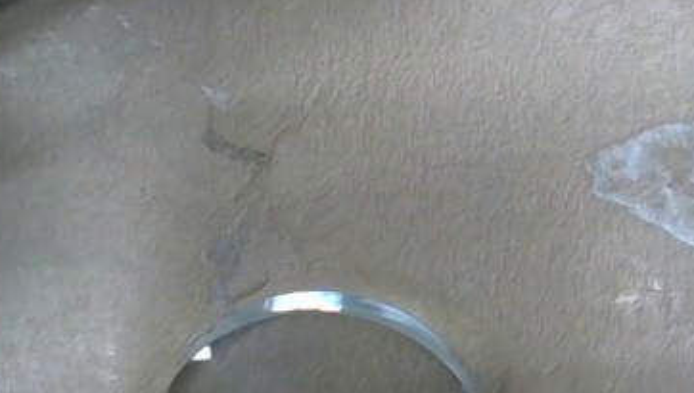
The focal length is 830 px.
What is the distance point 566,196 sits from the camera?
0.475ft

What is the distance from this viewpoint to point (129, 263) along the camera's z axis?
0.15 meters

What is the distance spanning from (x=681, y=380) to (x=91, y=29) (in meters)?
0.12

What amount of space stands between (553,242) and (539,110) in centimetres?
2.3

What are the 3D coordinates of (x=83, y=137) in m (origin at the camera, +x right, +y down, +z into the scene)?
(-0.045, -0.010, 0.145)

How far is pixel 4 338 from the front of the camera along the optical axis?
155mm

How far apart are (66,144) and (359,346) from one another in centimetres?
6.2

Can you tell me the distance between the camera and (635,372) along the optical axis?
0.501 ft

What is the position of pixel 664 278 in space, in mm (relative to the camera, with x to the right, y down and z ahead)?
(57, 15, 148)

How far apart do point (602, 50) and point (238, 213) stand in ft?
0.22

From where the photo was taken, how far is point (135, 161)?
146 mm

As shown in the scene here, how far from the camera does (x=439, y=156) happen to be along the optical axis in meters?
0.14

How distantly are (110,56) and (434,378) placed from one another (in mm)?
79

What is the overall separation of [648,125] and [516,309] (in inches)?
1.52

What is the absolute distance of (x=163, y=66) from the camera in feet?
0.47

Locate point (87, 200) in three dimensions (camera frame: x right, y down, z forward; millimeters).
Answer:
(-46, 1, 148)

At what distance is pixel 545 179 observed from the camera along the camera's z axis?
14.4 cm

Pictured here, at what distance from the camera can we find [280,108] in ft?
0.47
